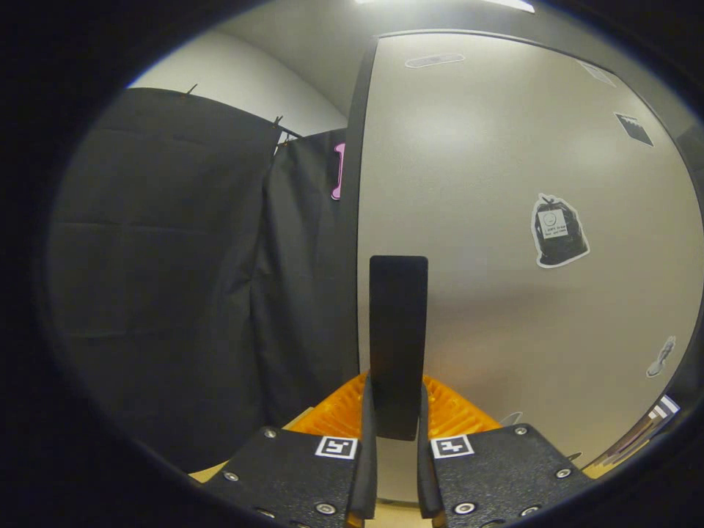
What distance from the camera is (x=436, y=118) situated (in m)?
0.136

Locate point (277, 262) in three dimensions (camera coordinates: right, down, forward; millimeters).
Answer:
(-313, -11, 974)

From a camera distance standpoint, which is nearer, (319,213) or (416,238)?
(416,238)

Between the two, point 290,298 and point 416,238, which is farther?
point 290,298

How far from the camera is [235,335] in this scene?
3.151ft

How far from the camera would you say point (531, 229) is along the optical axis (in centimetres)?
11.3

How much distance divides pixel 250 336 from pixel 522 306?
1.108 metres

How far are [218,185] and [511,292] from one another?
123.1cm

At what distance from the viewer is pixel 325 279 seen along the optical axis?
92.2 centimetres

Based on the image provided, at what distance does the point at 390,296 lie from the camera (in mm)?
111

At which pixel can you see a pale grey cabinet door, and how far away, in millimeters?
[510,169], 117 millimeters

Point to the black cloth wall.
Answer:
(180, 257)

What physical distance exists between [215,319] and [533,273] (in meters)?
1.110

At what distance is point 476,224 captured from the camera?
128mm

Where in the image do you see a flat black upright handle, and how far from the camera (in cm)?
(398,322), 11.0 cm

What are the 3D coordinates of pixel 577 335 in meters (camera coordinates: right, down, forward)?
(0.143, 0.053, 0.097)

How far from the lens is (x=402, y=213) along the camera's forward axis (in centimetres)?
14.6

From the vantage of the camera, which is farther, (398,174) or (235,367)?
(235,367)

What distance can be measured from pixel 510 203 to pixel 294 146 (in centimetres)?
129.6

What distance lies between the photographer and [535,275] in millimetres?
113
